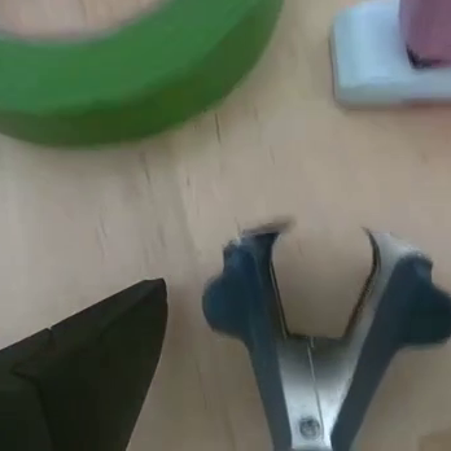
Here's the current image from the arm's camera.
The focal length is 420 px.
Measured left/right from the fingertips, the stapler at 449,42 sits 3.0 centimeters right.
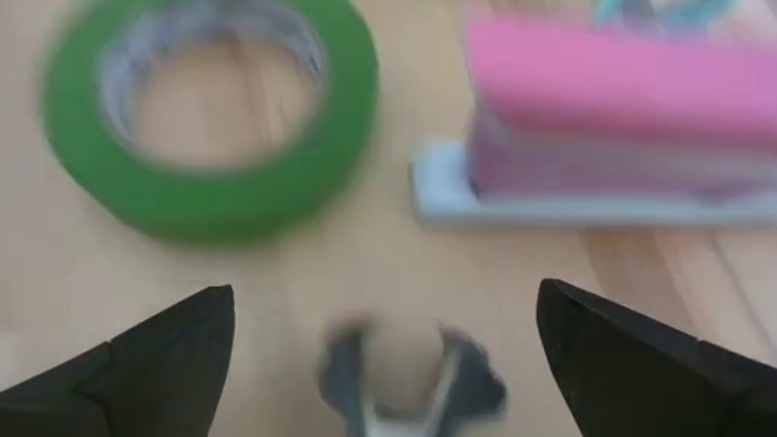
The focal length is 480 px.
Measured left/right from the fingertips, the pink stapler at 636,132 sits 6.0 centimeters right.
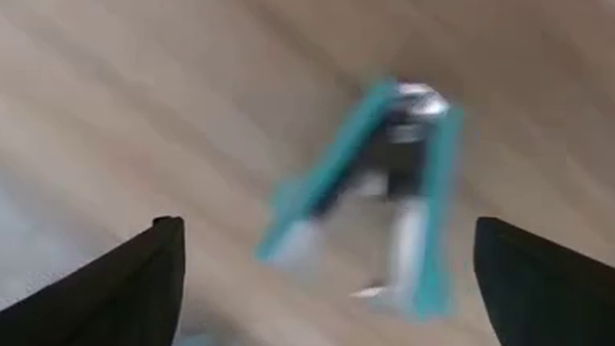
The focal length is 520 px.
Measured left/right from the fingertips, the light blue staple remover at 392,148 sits 1.3 centimeters right.
